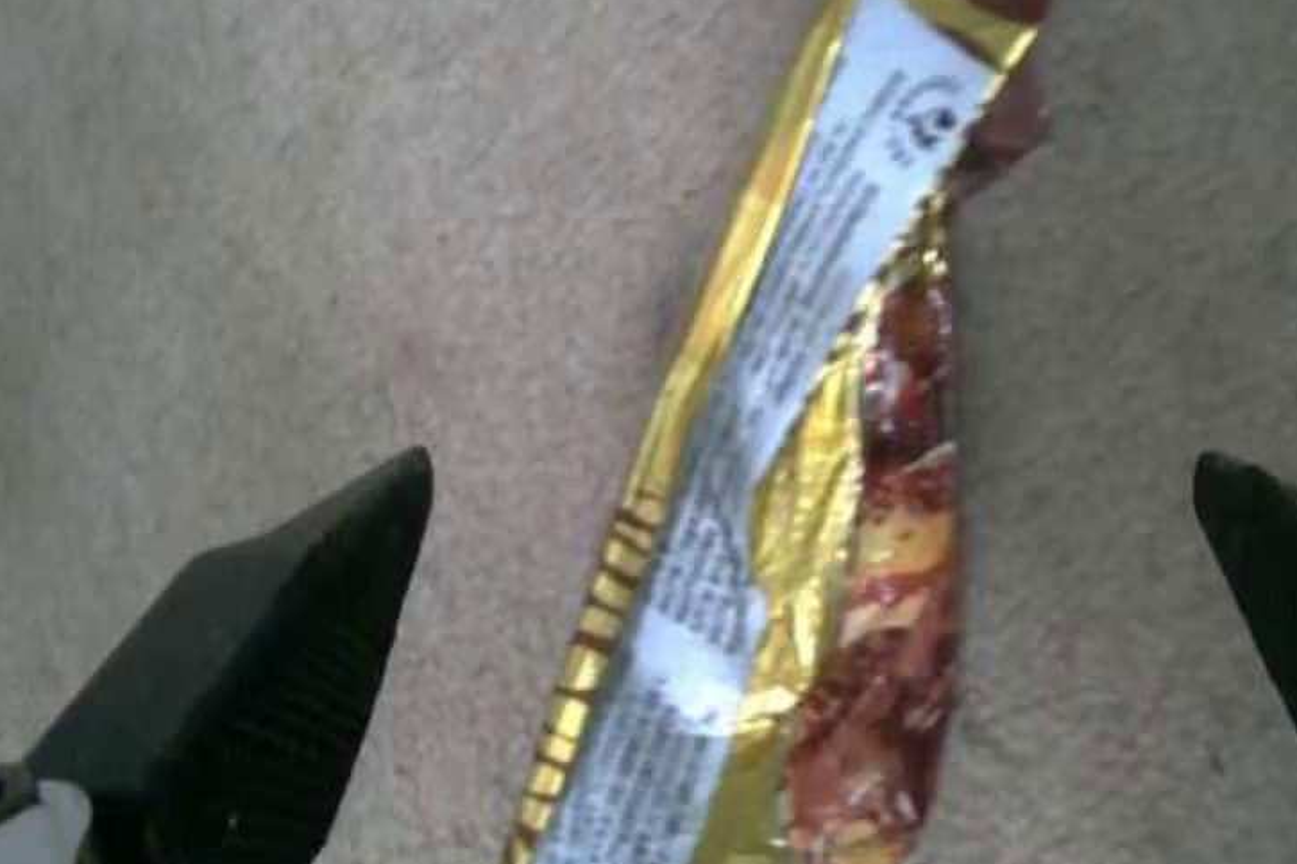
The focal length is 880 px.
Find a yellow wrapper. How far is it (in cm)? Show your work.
Position in the image: (773, 567)
Edges: (648, 419), (960, 520)
Apparent span = sqrt((960 - 648)**2 + (520 - 419)**2) = 328 px
Actual span ~ 6.2 cm
Depth = focal length * actual span / apparent span = 880 * 6.2 / 328 = 16.6 cm
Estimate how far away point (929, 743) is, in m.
0.167
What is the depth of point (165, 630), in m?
0.084
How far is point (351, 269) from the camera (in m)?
0.213
